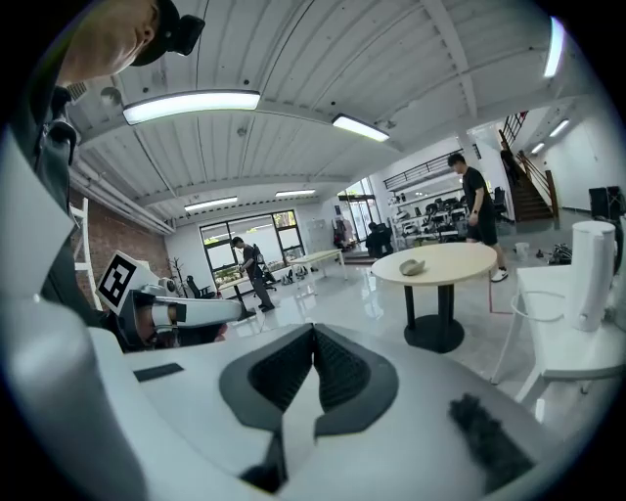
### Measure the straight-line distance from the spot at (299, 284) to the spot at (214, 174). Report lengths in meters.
around 3.492 m

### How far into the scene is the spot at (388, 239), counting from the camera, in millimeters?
around 3104 mm

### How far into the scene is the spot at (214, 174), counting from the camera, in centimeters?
around 241.0 cm

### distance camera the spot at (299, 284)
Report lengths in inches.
around 168.6 in

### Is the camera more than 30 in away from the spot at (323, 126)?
yep

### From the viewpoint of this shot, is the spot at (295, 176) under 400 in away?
yep

